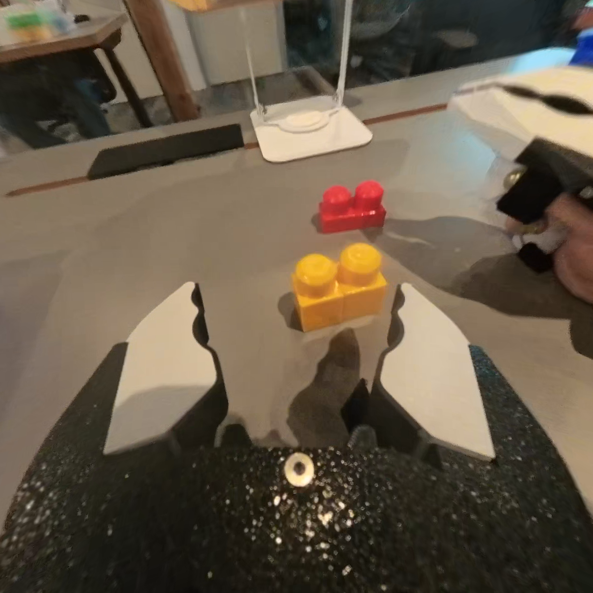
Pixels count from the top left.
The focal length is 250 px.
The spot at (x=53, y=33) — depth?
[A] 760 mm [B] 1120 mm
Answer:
[B]
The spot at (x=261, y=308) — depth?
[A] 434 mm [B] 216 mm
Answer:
[B]
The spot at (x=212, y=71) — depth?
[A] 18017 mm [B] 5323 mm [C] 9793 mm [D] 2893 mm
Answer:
[D]
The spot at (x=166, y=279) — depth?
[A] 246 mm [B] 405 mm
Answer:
[A]
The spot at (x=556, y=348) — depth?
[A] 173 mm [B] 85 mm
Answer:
[A]
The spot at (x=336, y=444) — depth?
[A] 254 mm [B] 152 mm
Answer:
[B]
